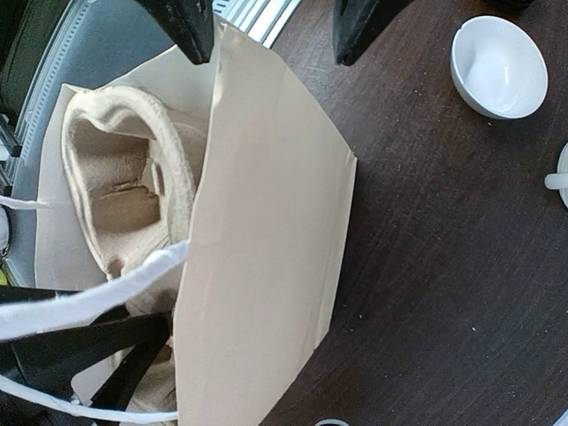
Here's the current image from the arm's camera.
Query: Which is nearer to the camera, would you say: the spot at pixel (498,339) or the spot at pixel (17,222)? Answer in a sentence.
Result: Comparing how far the spot at pixel (498,339) and the spot at pixel (17,222) are from the camera, the nearer is the spot at pixel (498,339).
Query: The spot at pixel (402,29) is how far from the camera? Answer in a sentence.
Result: The camera is separated from the spot at pixel (402,29) by 30.6 centimetres.
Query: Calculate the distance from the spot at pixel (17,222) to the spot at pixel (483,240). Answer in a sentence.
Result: Measured point to point, the spot at pixel (17,222) and the spot at pixel (483,240) are 93.0 centimetres apart.
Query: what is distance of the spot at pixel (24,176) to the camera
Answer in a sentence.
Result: The camera is separated from the spot at pixel (24,176) by 53.2 centimetres.
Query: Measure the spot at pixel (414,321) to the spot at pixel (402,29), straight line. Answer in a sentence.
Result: A straight line from the spot at pixel (414,321) to the spot at pixel (402,29) would be 36.2 centimetres long.
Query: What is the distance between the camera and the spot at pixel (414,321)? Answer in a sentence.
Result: The camera's distance to the spot at pixel (414,321) comes out to 31.9 centimetres.
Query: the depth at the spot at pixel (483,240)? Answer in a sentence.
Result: Along the camera's viewing axis, the spot at pixel (483,240) is 29.2 centimetres out.
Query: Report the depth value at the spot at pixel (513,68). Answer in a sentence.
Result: Relative to the camera, the spot at pixel (513,68) sits at a depth of 24.5 centimetres.
